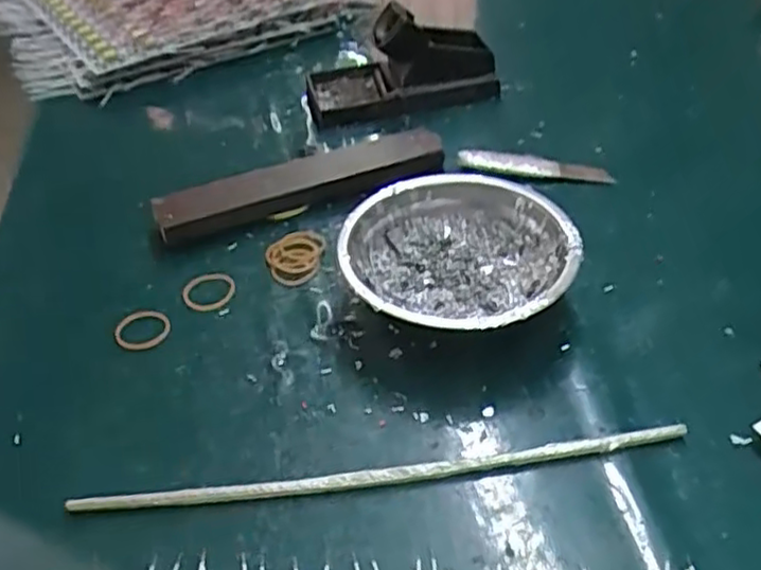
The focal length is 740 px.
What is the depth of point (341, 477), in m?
0.333
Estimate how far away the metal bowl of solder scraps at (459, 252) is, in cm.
41.2
